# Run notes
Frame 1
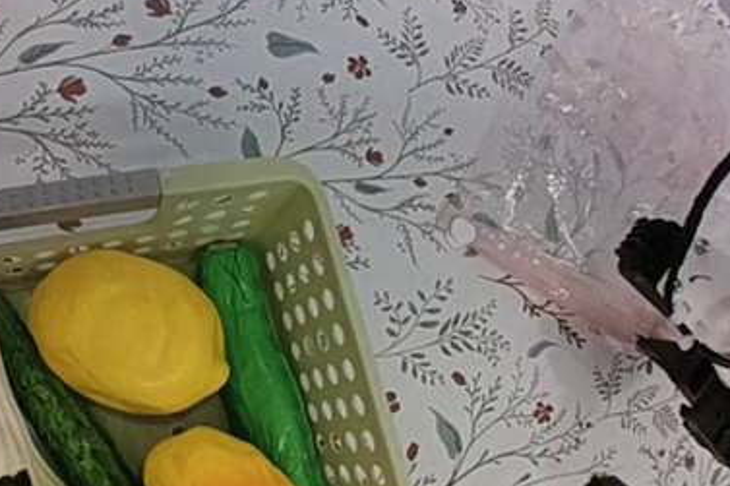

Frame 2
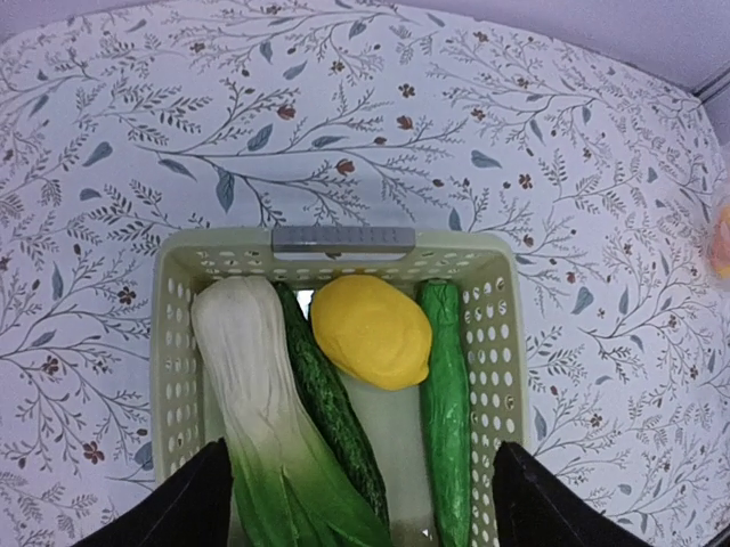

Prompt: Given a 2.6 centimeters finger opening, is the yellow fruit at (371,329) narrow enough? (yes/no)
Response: No.

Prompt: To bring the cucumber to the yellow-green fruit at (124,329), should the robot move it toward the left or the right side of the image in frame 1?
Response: Left.

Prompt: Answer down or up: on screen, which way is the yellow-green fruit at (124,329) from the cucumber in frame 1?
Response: Up.

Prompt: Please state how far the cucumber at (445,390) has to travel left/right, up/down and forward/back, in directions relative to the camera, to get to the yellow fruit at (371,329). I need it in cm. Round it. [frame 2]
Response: Left 5 centimeters, then up 5 centimeters, then back 3 centimeters.

